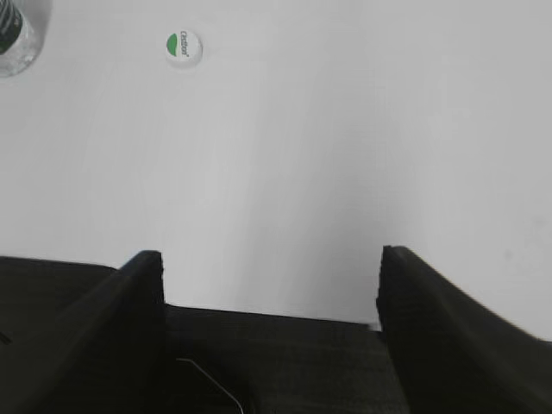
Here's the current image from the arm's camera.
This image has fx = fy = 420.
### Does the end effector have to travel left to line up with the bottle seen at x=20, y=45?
yes

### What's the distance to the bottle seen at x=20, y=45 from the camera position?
approx. 341mm

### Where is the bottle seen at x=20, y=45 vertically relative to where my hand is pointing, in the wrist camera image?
39mm up

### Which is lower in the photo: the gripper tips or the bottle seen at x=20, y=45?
the gripper tips

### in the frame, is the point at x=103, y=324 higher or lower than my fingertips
lower

